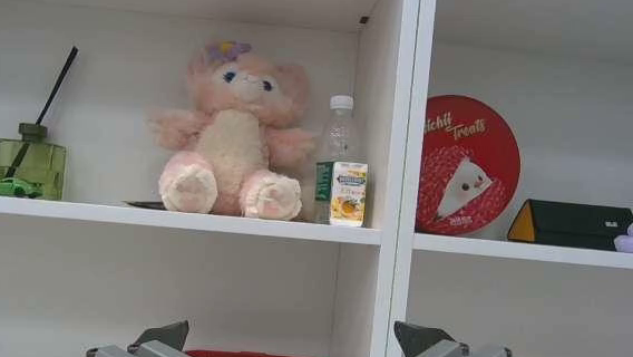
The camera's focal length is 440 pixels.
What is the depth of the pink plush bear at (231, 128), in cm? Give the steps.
Real span ≈ 22.6 cm
Edge pixels: (152, 122), (311, 135)
Apparent span = √((311 − 152)² + (135 − 122)²) = 160 px
Distance from the camera = focal length × real span ÷ apparent span = 440 × 22.6 ÷ 160 = 62.1 cm
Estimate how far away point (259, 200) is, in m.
0.54
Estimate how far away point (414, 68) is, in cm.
49.6
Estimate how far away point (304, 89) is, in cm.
69.0
